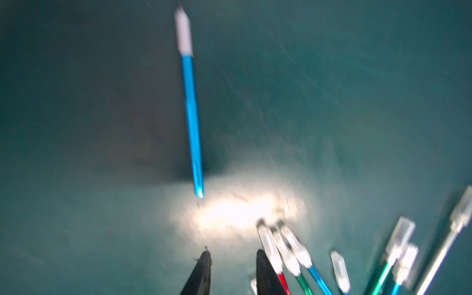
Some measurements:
How does the arm need to move the fingertips, in the gripper frame, to reach the capped knives near <293, 255> (centimetres)? Count right and down and forward as positive.
(+5.9, +6.6, +4.1)
